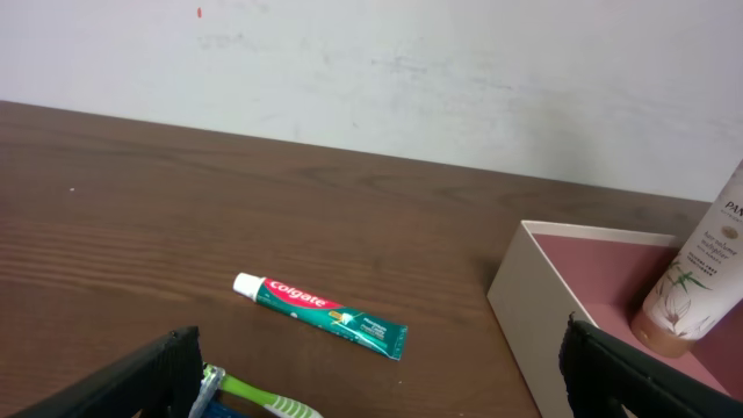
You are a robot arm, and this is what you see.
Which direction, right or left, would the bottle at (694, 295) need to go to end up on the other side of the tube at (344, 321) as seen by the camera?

left

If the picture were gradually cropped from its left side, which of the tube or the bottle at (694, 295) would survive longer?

the bottle

